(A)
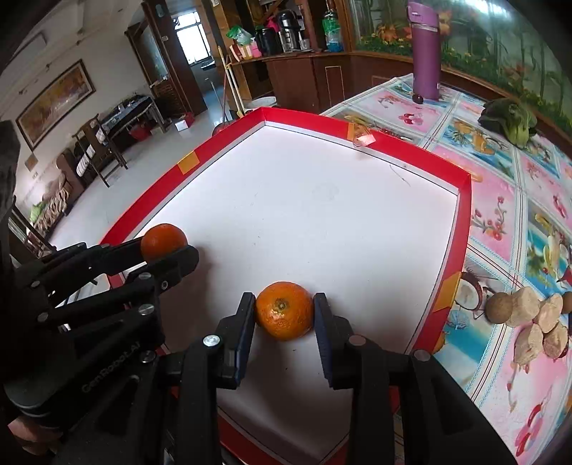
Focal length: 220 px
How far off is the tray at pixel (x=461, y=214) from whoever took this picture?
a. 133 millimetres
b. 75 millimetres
a.
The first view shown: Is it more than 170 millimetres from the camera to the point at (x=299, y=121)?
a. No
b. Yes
b.
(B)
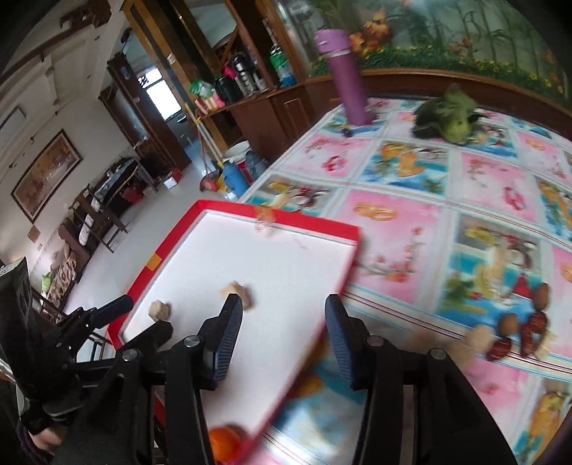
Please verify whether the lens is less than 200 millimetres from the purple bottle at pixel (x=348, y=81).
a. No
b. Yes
a.
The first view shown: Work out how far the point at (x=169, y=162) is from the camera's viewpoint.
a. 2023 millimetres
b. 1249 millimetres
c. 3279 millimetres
a.
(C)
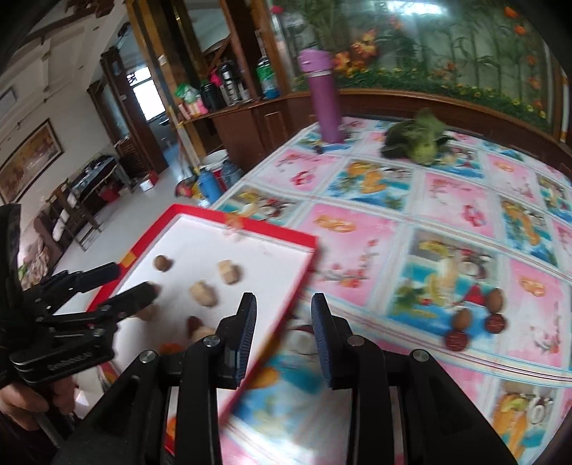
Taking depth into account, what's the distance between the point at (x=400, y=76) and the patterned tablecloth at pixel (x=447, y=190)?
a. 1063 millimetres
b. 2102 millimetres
a.
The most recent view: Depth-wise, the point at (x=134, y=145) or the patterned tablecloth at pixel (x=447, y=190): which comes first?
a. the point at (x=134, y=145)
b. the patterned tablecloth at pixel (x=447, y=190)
b.
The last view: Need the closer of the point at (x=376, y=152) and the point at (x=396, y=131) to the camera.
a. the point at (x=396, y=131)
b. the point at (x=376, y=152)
a.
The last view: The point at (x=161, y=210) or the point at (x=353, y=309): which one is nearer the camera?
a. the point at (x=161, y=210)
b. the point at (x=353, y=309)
b.
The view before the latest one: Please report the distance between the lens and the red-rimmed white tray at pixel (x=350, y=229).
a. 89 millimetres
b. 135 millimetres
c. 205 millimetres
c.
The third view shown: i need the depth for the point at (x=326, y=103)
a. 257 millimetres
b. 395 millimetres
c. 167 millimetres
b.
